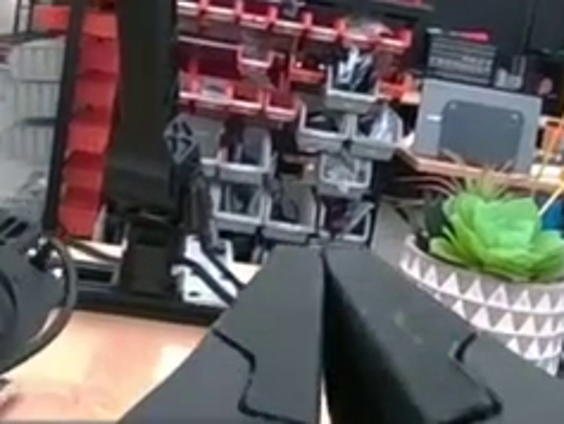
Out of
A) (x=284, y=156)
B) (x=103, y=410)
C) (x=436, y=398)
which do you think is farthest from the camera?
(x=284, y=156)

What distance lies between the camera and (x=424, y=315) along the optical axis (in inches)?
3.17

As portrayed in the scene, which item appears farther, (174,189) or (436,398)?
(174,189)

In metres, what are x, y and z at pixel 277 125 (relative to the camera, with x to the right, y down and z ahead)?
(-0.016, -0.258, 2.249)

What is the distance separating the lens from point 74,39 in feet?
8.047

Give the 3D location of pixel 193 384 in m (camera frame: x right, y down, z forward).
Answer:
(-0.007, 0.014, 0.066)

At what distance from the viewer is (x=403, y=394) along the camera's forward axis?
7.0 centimetres

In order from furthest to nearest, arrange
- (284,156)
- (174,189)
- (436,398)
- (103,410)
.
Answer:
(284,156)
(174,189)
(103,410)
(436,398)

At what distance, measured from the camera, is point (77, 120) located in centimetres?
249.0

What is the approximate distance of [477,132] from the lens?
7.532 feet

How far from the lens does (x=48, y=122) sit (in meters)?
2.608

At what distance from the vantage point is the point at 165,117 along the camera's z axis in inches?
24.51

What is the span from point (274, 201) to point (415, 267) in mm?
1768

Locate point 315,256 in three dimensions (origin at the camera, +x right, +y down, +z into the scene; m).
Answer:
(0.004, 0.005, 0.098)

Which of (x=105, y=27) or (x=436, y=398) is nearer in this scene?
(x=436, y=398)

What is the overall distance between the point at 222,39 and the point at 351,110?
16.96 inches

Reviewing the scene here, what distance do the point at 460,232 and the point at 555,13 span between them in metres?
3.790

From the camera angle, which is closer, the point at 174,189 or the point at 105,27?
the point at 174,189

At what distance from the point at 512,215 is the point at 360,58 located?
5.480 ft

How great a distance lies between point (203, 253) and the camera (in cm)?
72.5

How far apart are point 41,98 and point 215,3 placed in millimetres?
822

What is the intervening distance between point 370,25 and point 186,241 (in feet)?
5.342

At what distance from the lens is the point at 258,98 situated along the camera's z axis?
2235mm
